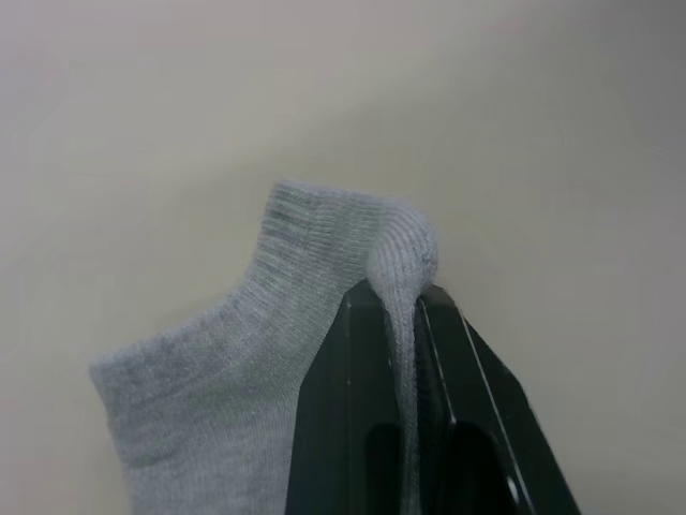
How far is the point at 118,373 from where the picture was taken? 8.7cm
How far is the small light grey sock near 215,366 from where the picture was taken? 9.2cm
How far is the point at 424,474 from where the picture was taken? 6.5cm
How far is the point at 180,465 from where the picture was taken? 8.8cm
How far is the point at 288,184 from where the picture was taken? 10.2cm
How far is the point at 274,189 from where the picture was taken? 10.3cm
